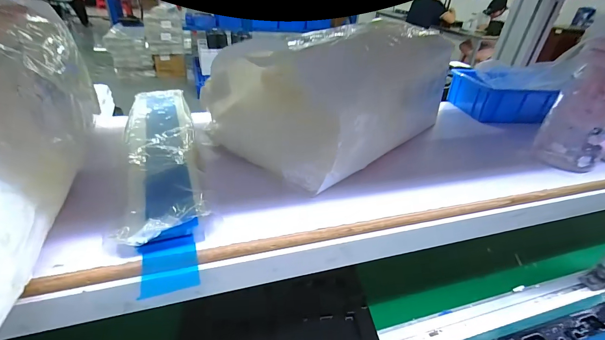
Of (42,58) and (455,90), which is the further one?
(455,90)

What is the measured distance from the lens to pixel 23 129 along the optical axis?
225 mm

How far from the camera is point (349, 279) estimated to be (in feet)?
1.669

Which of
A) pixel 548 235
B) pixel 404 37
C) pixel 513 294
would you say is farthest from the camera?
pixel 548 235

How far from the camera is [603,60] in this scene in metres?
0.368

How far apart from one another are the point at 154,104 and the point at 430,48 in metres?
0.407

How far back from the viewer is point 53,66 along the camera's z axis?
0.905 ft

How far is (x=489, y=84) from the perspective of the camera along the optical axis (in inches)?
22.70

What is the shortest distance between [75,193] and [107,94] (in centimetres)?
49.0

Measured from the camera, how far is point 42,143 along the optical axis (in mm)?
240

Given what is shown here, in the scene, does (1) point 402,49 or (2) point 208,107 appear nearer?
(1) point 402,49

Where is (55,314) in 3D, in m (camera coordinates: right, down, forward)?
(-0.192, 0.112, 0.237)

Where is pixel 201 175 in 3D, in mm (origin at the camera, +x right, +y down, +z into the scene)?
(-110, 6, 331)

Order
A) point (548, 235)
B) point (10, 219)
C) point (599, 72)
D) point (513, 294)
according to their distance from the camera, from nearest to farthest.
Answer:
point (10, 219) → point (599, 72) → point (513, 294) → point (548, 235)

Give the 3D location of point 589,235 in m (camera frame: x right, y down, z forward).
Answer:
(0.511, 0.117, 0.543)

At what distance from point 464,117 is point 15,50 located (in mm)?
625

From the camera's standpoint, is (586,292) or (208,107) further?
(586,292)

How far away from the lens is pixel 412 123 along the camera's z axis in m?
0.447

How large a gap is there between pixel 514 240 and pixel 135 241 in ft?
2.135

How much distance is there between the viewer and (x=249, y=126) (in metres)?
0.390

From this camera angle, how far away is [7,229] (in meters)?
0.189

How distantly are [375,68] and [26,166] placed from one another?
0.310 m

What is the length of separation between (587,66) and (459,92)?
0.710 ft
